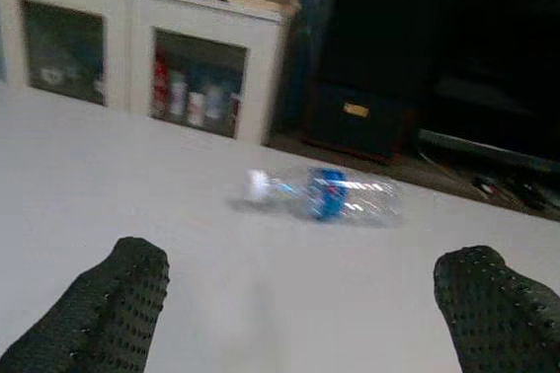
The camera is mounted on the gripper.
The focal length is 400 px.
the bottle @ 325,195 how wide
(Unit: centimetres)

5.1 centimetres

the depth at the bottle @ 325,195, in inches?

15.3 inches

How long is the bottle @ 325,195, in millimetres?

159 millimetres

